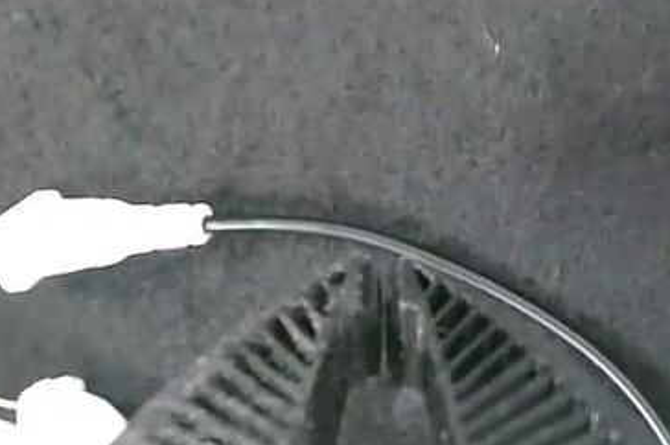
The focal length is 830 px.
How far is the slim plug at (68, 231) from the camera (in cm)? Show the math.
True size ≈ 1.7 cm
Endpoints: (59, 194), (79, 271)
Size in pixels = √((79 - 59)² + (271 - 194)²) = 80 px
Distance from the camera = focal length · true size / size in pixels = 830 · 1.7 / 80 = 17.6 cm
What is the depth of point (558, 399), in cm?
9.8
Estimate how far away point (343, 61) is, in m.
0.167
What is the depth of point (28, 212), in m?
0.175
